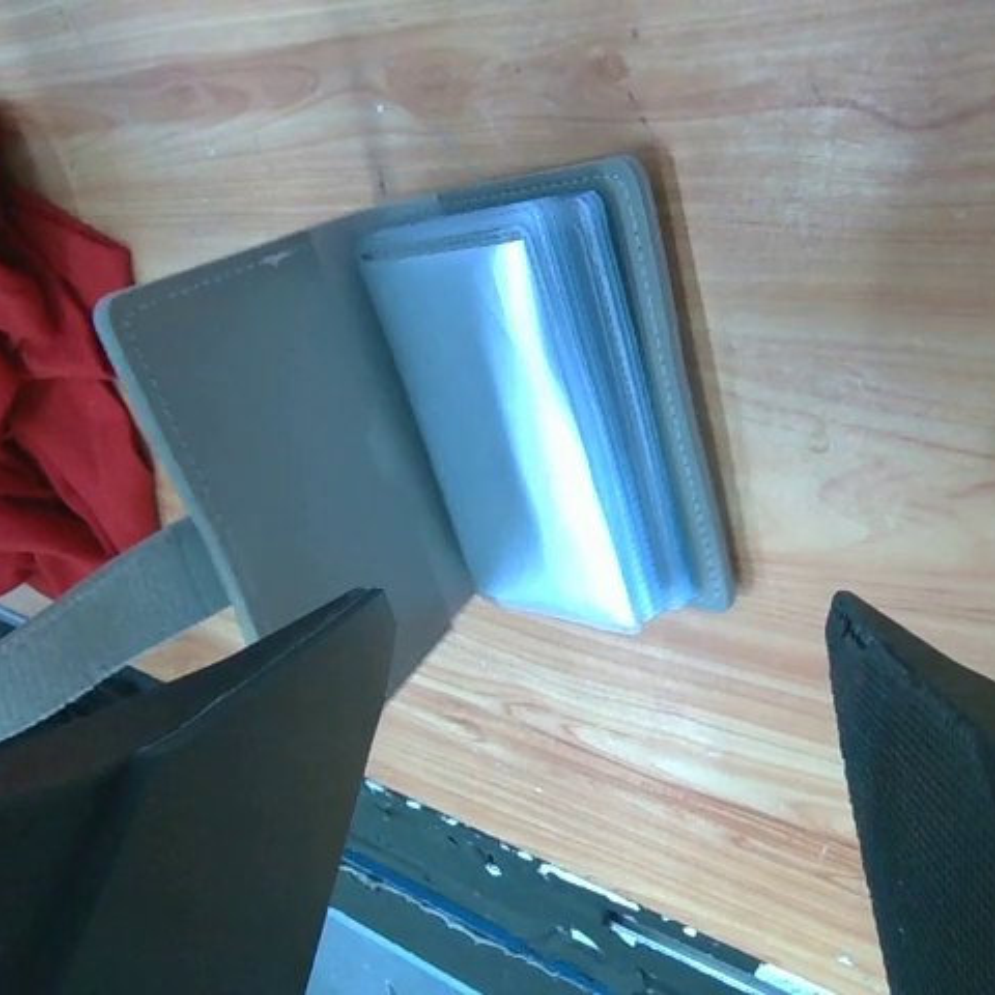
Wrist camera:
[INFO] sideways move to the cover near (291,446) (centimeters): 6.5 to the left
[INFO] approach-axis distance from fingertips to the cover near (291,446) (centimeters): 4.5
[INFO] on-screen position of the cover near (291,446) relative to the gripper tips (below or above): above
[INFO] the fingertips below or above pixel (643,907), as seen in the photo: above
